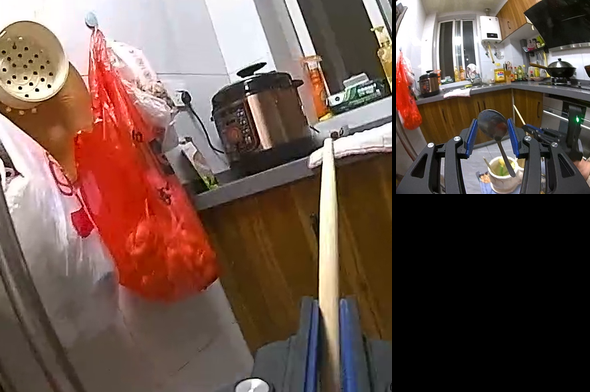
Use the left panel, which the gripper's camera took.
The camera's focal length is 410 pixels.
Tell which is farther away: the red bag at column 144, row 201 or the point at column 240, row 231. The point at column 240, row 231
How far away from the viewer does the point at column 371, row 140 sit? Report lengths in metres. Approx. 0.816 metres
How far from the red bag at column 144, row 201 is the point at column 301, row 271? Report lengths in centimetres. Approx. 44.5 centimetres
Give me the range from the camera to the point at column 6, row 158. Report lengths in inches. Approx. 25.9 inches
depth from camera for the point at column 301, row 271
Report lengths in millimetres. Approx. 1035 millimetres
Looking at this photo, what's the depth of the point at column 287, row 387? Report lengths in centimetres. Approx. 7.9 centimetres
